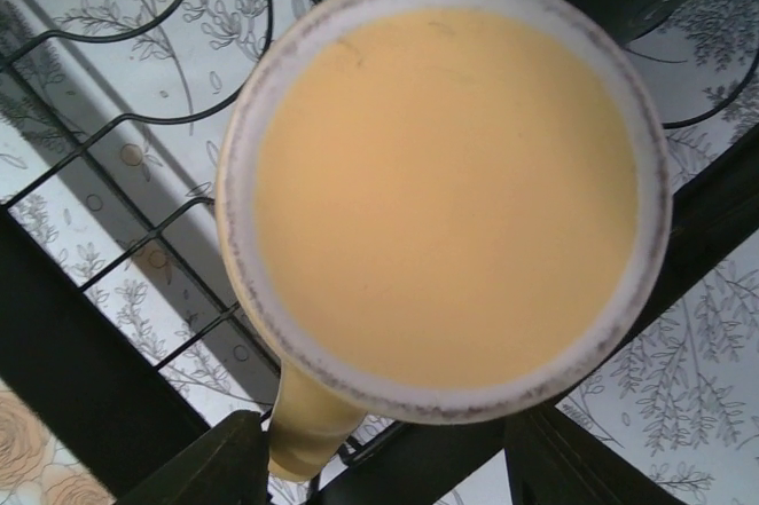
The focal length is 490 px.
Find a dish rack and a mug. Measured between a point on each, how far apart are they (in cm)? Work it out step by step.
Dish rack: pixel (5, 296), depth: about 13.4 cm
Mug: pixel (346, 393), depth: about 6.4 cm
Gap across the image: about 10.0 cm
Depth gap = 13.4 - 6.4 = 7.0 cm
Distance = sqrt(gap across the image^2 + depth gap^2) = sqrt(10.0^2 + 7.0^2) = 12.2 cm
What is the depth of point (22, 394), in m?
0.116
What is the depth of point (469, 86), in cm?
6.4
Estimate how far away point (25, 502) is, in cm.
19.0
